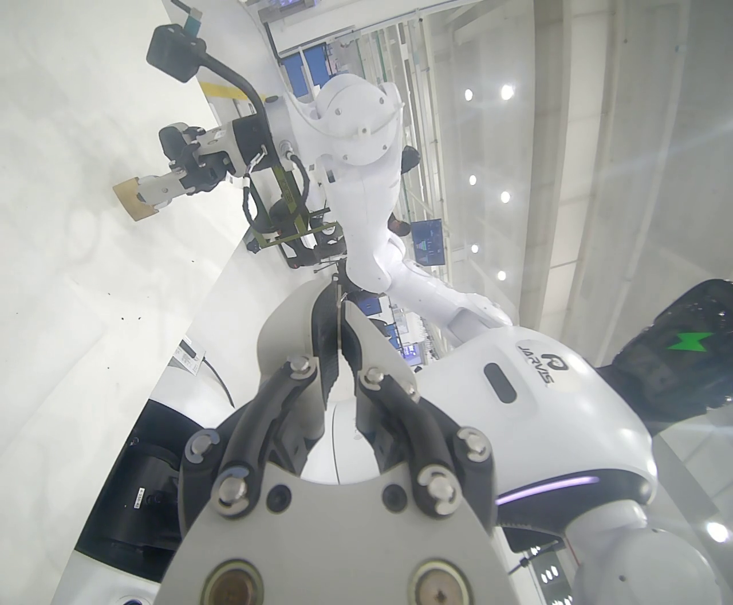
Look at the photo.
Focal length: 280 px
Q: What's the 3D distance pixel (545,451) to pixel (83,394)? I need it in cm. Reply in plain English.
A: About 48.6 cm, straight-line.
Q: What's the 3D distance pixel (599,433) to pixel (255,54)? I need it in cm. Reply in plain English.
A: About 522.1 cm, straight-line.
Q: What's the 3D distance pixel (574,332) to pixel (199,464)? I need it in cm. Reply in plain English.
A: About 561.9 cm, straight-line.
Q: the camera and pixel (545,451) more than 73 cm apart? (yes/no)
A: No.
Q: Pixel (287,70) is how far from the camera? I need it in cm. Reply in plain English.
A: Maybe 445.9 cm.
